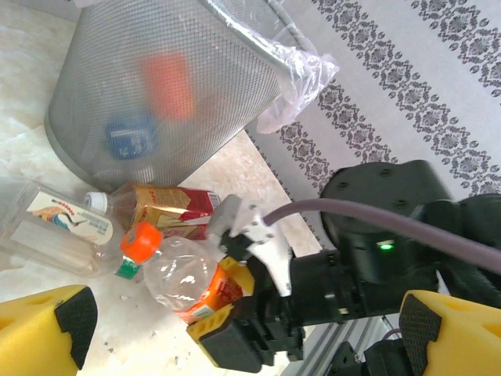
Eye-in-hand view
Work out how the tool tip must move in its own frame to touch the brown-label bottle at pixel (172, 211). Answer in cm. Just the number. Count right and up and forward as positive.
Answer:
-9.3, -12.1, 26.4
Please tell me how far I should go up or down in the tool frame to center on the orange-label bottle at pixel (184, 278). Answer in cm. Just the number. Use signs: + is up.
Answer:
-10.3
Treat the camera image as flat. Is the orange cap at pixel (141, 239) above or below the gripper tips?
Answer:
Above
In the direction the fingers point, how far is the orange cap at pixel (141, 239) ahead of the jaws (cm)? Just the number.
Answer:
12.5
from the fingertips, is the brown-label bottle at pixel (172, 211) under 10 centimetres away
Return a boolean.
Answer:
False
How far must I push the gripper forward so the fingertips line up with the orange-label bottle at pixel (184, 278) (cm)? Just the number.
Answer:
12.5
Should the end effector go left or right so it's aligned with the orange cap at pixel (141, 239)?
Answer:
left
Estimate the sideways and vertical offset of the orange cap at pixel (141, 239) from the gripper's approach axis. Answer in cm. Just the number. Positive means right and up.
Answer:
-8.1, -6.5
